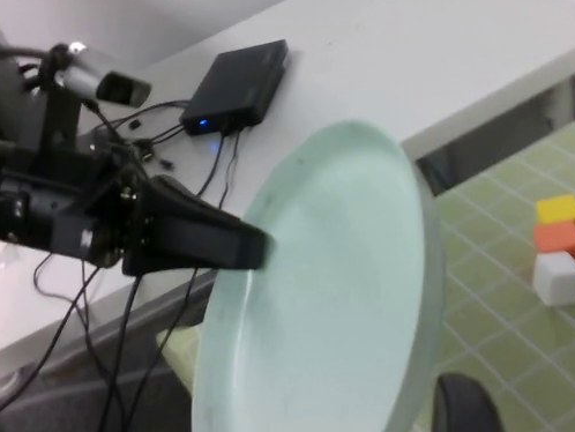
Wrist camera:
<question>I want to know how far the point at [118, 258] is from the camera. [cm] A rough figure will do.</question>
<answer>38 cm, roughly.</answer>
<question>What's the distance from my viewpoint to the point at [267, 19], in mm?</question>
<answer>1201 mm or so.</answer>
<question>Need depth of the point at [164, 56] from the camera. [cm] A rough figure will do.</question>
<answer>The depth is 141 cm.</answer>
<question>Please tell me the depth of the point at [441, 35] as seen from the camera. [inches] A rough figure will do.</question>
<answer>38 in or so.</answer>
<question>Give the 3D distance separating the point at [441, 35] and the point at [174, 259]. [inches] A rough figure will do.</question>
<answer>27 in or so.</answer>
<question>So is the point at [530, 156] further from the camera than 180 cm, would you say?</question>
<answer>No</answer>
